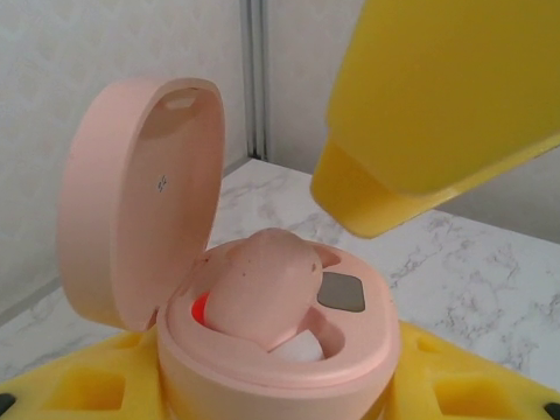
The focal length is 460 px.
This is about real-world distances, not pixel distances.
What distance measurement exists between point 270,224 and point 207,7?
0.34 metres

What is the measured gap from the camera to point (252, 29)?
780 mm

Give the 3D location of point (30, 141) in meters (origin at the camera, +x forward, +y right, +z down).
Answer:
(0.503, -0.278, -0.076)

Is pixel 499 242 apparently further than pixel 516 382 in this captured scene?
Yes

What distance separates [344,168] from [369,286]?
2.5cm

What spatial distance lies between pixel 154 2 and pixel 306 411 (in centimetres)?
63.8

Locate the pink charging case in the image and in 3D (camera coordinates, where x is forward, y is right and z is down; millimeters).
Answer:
(274,392), at (58, -1, 23)

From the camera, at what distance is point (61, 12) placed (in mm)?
488

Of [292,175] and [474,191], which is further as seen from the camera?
[292,175]

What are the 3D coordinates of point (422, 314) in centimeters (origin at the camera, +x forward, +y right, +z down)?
(51.3, 16.0, 11.7)

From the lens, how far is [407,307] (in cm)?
52.2

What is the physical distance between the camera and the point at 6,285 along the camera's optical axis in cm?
53.1

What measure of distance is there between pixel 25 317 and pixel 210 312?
0.53m

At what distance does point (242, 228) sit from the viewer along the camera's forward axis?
25.98 inches

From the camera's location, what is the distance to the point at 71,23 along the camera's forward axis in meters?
0.50

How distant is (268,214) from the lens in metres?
0.69

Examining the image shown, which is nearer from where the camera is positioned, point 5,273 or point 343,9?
point 5,273

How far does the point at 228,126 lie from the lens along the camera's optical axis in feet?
2.71
